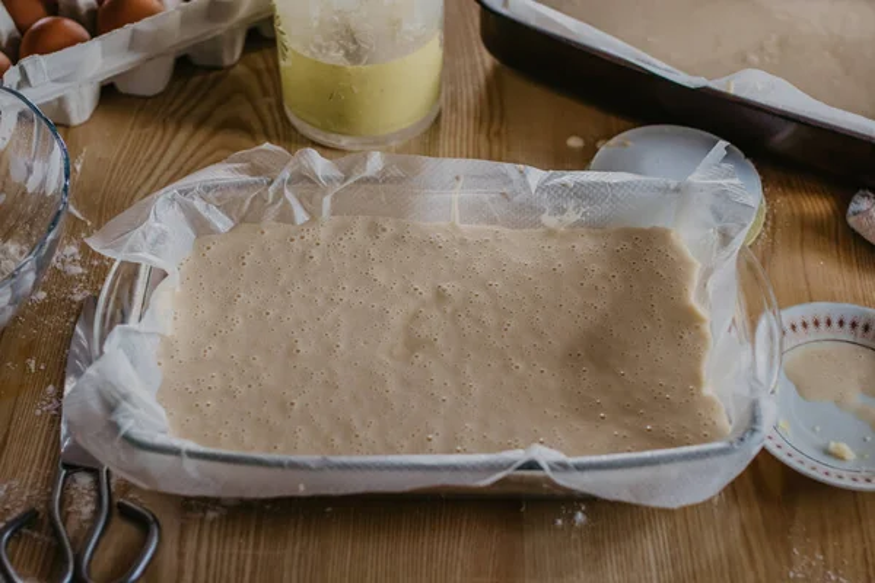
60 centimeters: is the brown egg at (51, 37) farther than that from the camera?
Yes
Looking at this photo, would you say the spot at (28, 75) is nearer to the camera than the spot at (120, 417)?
No
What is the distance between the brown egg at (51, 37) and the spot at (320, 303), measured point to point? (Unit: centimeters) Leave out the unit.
30.9
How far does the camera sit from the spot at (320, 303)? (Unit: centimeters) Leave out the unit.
91.9
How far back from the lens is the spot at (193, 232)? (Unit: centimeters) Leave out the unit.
94.3
